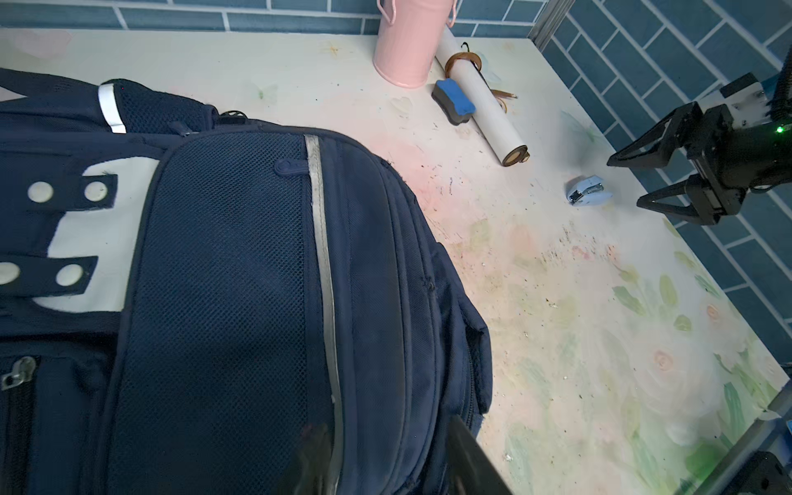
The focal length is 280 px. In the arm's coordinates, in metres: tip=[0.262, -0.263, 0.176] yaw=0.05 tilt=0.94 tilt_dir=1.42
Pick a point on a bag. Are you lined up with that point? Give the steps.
Bag: at (246, 335)
Spot straight below the gripper: (348, 421)
Gap right in the image ≈ -0.063 m
Gap up in the image ≈ 0.043 m
Image right, in the arm's axes = (cos(yaw), sin(yaw)) = (cos(0.05), sin(0.05)) = (0.999, 0.050)
Image up, in the arm's axes = (-sin(yaw), cos(yaw)) = (-0.050, 0.999)
Move = gap right × image right + gap up × image up = -0.063 × (0.999, 0.050) + 0.043 × (-0.050, 0.999) = (-0.065, 0.040) m
Target = tip + move = (0.262, -0.263) + (-0.065, 0.040) = (0.197, -0.223) m
Length of the move = √((-0.065)² + 0.040²) = 0.076 m
Lined up (within 0.02 m)? 0.076 ≥ 0.02, so no
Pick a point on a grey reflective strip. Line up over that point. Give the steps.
Grey reflective strip: at (312, 141)
Spot straight below the gripper: (348, 421)
Gap right in the image ≈ -0.040 m
Gap up in the image ≈ 0.179 m
Image right, in the arm's axes = (cos(yaw), sin(yaw)) = (cos(0.05), sin(0.05)) = (0.999, 0.050)
Image up, in the arm's axes = (-sin(yaw), cos(yaw)) = (-0.050, 0.999)
Move = gap right × image right + gap up × image up = -0.040 × (0.999, 0.050) + 0.179 × (-0.050, 0.999) = (-0.049, 0.177) m
Target = tip + move = (0.262, -0.263) + (-0.049, 0.177) = (0.213, -0.086) m
Length of the move = √((-0.049)² + 0.177²) = 0.184 m
Lined up already (within 0.02 m)? 0.184 ≥ 0.02, so no
